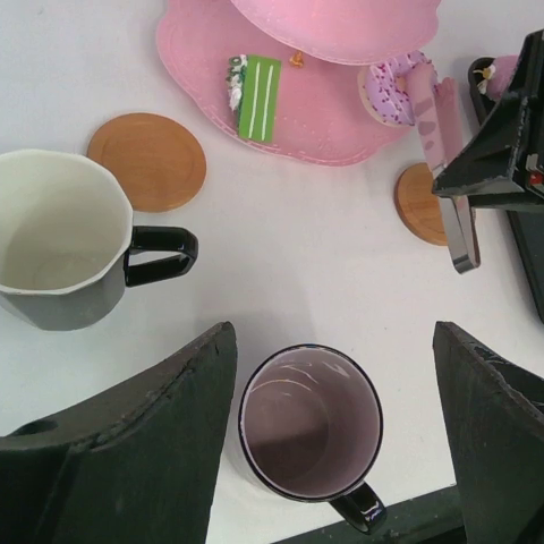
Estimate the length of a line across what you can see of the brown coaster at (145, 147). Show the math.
True span ≈ 9.1 cm
Edge pixels: (116, 118), (189, 200)
Span in the image = √((189 - 116)² + (200 - 118)²) = 110 px
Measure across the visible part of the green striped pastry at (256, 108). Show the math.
True span ≈ 6.9 cm
Edge pixels: (252, 139), (263, 57)
Span in the image = √((263 - 252)² + (139 - 57)²) = 83 px
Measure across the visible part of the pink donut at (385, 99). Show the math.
True span ≈ 5.3 cm
Edge pixels: (394, 58), (394, 125)
Span in the image = 125 - 58 = 67 px
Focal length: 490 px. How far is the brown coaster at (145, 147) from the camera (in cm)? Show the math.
Distance = focal length · true span / span in the image = 490 · 9.1 / 110 = 40.5 cm
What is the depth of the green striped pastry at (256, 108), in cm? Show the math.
Distance = focal length · true span / span in the image = 490 · 6.9 / 83 = 40.7 cm
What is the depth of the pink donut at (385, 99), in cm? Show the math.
Distance = focal length · true span / span in the image = 490 · 5.3 / 67 = 38.8 cm
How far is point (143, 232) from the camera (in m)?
0.27
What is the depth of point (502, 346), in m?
0.46
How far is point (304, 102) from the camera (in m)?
0.47
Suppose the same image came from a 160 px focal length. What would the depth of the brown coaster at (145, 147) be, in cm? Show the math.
Distance = focal length · true span / span in the image = 160 · 9.1 / 110 = 13.2 cm
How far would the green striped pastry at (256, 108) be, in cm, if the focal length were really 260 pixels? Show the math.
Distance = focal length · true span / span in the image = 260 · 6.9 / 83 = 21.6 cm
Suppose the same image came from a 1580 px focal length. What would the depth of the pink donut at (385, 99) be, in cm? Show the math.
Distance = focal length · true span / span in the image = 1580 · 5.3 / 67 = 125.0 cm
